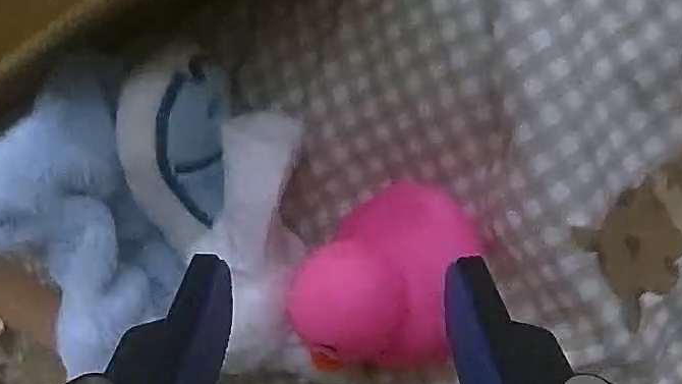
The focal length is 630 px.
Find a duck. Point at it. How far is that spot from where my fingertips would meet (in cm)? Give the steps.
Where the fingertips would meet: at (343, 288), depth ≈ 12.9 cm
Duck: at (394, 287), depth ≈ 13.7 cm
Forward = object depth - fingertip depth = 13.7 - 12.9 = 0.8 cm
Right of the fingertips ≈ 1.1 cm
Down from the fingertips ≈ 0.2 cm
Distance = √(forward² + right² + down²) = √(0.8² + 1.1² + 0.2²) = 1.4 cm
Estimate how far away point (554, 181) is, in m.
0.13
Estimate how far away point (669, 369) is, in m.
0.13
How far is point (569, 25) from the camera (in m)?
0.13
